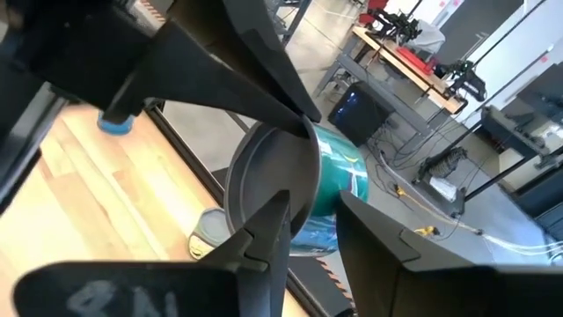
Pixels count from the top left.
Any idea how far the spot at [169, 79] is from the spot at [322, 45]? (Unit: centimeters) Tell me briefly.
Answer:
438.0 cm
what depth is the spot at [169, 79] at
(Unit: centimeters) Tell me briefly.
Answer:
7.9 cm.
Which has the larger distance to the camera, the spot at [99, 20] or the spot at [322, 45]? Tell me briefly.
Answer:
The spot at [322, 45], it's more distant.
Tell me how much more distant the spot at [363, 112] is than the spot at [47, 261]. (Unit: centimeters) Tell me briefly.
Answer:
By about 239.5 cm.
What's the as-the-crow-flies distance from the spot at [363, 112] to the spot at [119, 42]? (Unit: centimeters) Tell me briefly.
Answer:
288.5 cm
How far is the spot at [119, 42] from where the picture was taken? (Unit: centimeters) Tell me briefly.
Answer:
It's roughly 6.7 cm from the lens.
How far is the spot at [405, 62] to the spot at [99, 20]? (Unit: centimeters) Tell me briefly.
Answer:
Roughly 310.3 cm.
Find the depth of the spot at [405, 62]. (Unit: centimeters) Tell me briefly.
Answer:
275.9 cm from the camera.
